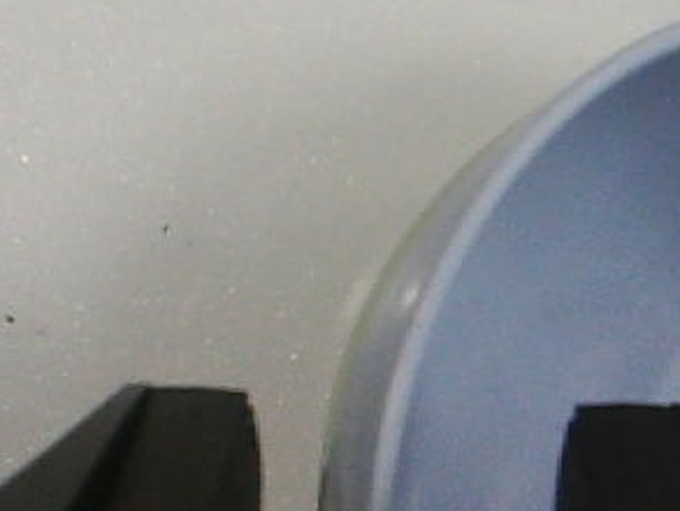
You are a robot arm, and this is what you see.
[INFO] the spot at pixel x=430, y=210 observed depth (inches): 8.5
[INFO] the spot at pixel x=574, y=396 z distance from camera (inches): 8.1
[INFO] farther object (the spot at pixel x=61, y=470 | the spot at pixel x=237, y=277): spot at pixel x=237, y=277
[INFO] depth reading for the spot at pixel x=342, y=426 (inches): 7.7
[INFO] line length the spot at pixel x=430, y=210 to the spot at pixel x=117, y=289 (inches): 2.4
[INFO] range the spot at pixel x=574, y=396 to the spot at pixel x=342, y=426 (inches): 1.7
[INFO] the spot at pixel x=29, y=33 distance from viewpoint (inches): 8.8
